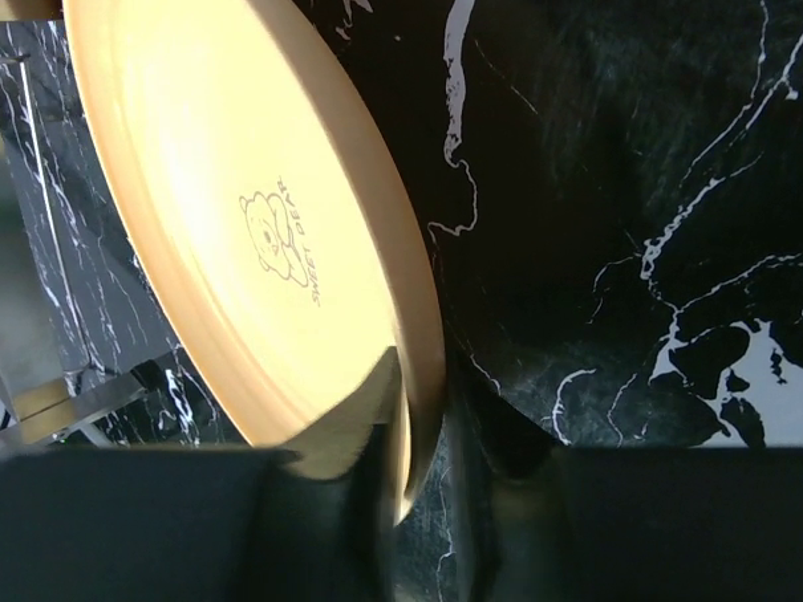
1. Exercise: find the lateral displacement from the fingertips to the yellow plate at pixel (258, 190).
59 mm to the left or so.
2. How far is it, along the gripper's heading, from the fingertips to the yellow plate?
Roughly 65 mm ahead of the tips.
